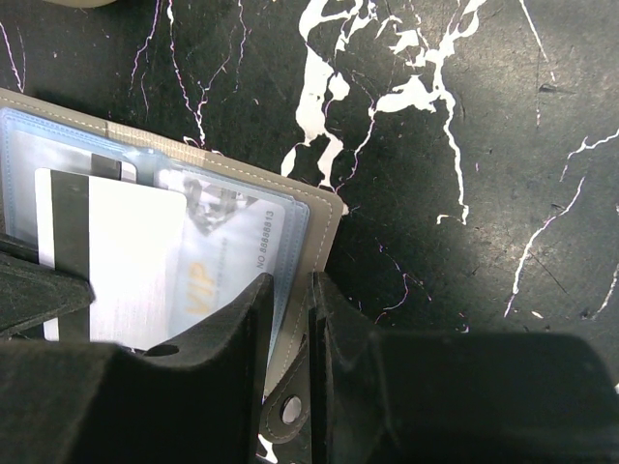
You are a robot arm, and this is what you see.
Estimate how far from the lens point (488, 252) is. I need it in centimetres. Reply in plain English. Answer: The depth at point (488, 252) is 13.4 centimetres.
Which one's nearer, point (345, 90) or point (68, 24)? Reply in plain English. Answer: In the depth comparison of point (345, 90) and point (68, 24), the closer one is point (345, 90).
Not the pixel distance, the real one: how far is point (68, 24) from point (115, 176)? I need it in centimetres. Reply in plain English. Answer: The actual distance between point (68, 24) and point (115, 176) is close to 6.3 centimetres.
